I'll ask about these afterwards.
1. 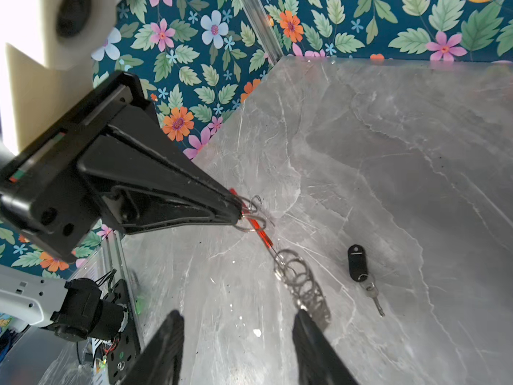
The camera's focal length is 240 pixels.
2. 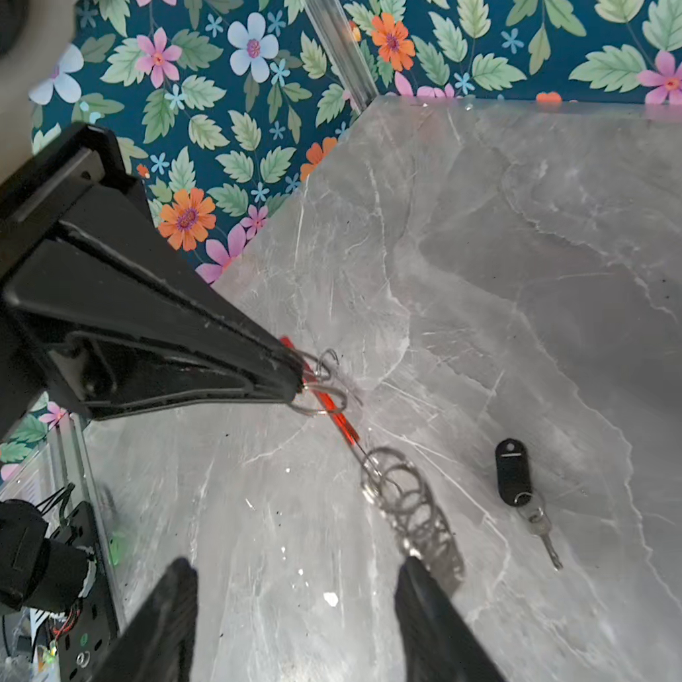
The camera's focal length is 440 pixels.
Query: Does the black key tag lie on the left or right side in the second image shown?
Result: Right
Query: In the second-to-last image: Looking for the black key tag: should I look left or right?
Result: Right
